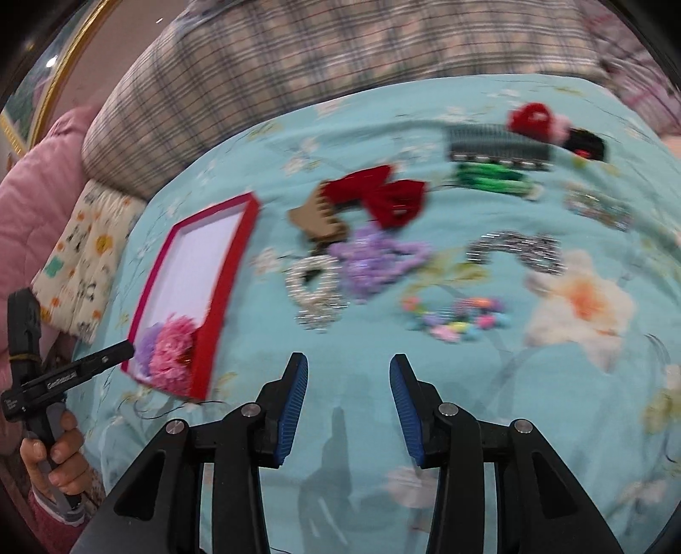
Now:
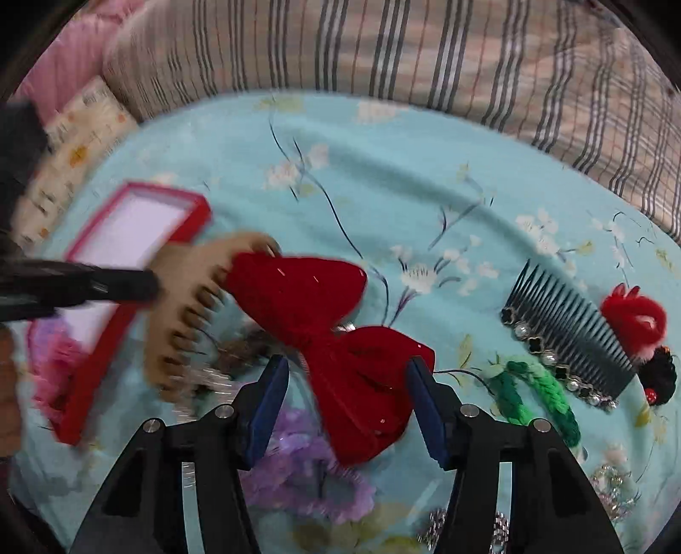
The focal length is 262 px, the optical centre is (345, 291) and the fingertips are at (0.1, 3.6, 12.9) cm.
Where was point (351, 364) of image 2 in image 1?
[386, 194]
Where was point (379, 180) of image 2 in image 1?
[354, 138]
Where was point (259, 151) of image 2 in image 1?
[270, 160]
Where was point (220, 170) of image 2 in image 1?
[248, 183]
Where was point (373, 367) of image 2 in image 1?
[392, 193]
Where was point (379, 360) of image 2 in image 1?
[397, 190]
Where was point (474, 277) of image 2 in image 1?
[425, 151]
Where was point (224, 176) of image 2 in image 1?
[255, 184]
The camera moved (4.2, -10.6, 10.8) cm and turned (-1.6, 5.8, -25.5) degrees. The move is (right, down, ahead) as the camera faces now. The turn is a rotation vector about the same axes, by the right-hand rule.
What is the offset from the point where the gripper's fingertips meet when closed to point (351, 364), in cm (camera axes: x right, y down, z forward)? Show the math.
Same point in image 1: (386, 194)
Lens distortion: small
With the camera's turn undone = (386, 194) rotated by (1.6, -5.8, 25.5) degrees = (399, 209)
Disparity in y = 209 - 364 = -155 px
Pixels from centre = 209 - 291 = -82 px
Depth = (focal length * move down - pixels from centre * move ahead) / disparity = (262 * (-10.6) - (-82) * 10.8) / (-155) = (-2777.2 - (-885.6)) / (-155) = -1891.6 / (-155) = 12.2 cm
Right of the camera = (x - centre x) * depth / focal length = (351 - 345) * 12.2 / 262 = 0.3 cm
Down from the camera = (y - centre y) * depth / focal length = (364 - 291) * 12.2 / 262 = 3.4 cm
Offset = (right, down, depth) - fingertips = (0.3, 3.4, 12.2) - (0.1, 3.6, 12.9) = (0.2, -0.2, -0.7) cm
Between the fingers? yes
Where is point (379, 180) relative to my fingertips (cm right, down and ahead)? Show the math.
Same point in image 1: (354, 138)
Lens distortion: too large to triangulate
Estimated depth ≈ 20.4 cm
Right of the camera ≈ 2.8 cm
Down from the camera ≈ -9.3 cm
Offset = (right, down, depth) - fingertips = (2.8, -9.3, 20.4) - (0.1, 3.6, 12.9) = (2.7, -12.9, 7.5) cm
Between the fingers? no
